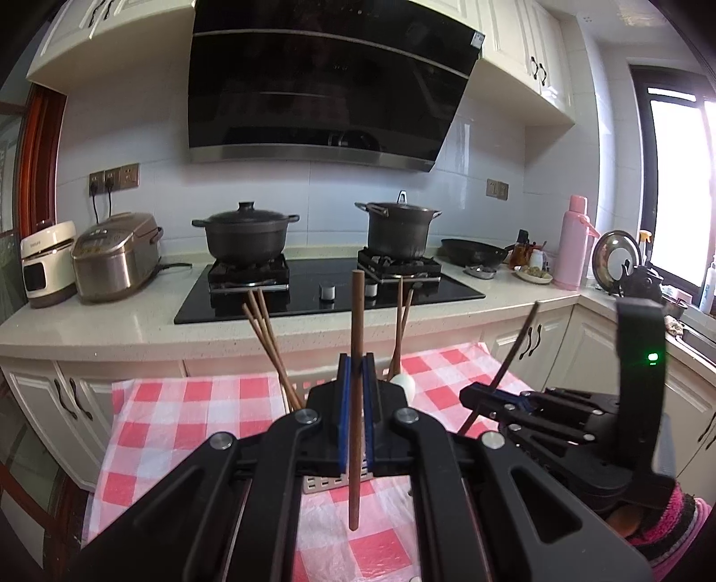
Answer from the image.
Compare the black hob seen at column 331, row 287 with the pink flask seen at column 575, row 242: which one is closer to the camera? the black hob
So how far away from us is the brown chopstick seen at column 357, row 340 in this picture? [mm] 126 mm
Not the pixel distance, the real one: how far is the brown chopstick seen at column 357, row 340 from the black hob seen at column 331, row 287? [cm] 49.2 cm
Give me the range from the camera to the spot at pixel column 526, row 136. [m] 1.183 m
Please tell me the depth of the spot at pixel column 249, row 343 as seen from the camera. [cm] 46.4 cm
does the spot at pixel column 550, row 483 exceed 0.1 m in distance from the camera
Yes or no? no
